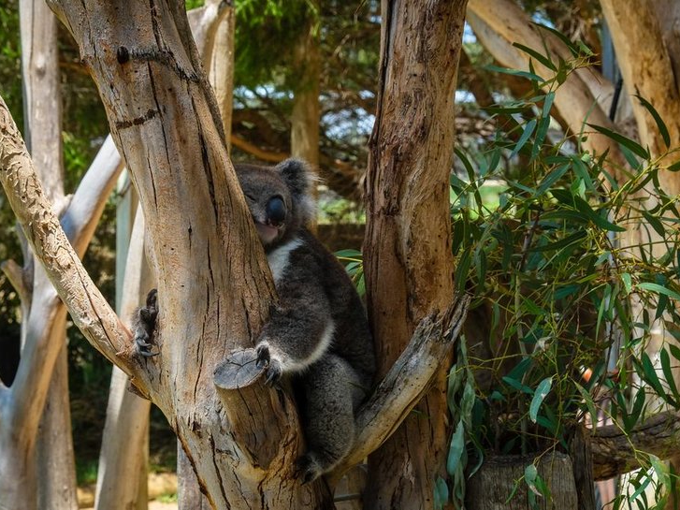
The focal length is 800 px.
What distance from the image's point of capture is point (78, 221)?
406cm

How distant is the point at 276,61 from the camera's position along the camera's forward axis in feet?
19.7

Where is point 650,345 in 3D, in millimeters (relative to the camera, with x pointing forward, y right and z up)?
(3699, 1444, -422)

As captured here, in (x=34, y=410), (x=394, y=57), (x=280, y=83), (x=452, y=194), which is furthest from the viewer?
(x=280, y=83)

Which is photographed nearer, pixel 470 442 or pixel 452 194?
pixel 470 442

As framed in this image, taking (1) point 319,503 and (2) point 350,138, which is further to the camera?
(2) point 350,138

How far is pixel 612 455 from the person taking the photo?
2.72 m

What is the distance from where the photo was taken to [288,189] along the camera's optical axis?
285 centimetres

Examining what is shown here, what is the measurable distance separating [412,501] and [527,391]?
0.47 metres

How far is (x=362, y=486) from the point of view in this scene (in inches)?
101

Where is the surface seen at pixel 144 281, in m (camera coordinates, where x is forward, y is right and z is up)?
(4.25, -1.04, -0.14)

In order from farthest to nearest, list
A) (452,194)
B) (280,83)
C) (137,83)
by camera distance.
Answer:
1. (280,83)
2. (452,194)
3. (137,83)

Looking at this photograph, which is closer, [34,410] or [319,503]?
[319,503]

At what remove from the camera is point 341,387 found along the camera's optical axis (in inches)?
90.4

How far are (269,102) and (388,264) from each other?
16.8ft

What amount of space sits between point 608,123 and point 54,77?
2.92 metres

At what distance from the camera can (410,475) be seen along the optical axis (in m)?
2.36

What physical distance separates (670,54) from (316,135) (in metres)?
3.08

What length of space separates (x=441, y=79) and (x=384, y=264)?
0.55 m

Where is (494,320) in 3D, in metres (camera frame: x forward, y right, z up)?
(2.36, 0.46, -0.19)

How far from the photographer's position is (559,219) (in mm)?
2501

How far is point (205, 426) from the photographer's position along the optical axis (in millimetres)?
1926

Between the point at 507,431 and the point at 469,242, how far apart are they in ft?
2.06
